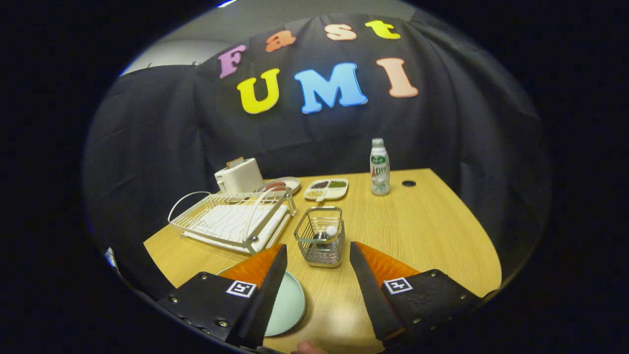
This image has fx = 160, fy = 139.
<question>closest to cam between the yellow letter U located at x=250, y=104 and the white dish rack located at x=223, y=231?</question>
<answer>the white dish rack</answer>
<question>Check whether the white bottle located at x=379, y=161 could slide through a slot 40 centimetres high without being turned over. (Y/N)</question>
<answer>Y</answer>
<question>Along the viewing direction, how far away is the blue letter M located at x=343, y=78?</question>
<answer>62.1 centimetres</answer>
